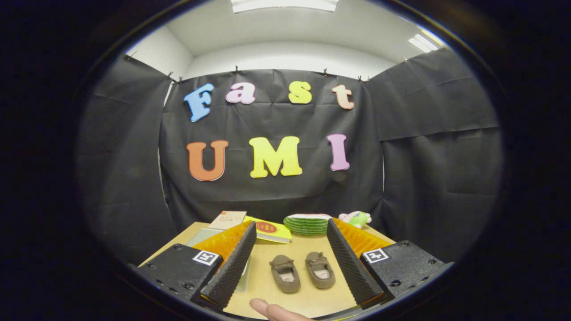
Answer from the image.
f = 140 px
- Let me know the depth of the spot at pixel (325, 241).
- approx. 63.8cm
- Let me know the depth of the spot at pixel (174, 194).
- approx. 87.8cm
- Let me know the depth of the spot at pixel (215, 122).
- approx. 97.3cm
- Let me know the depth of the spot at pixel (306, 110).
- approx. 106.3cm
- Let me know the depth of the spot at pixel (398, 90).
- approx. 75.2cm
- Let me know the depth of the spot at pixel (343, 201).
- approx. 100.9cm
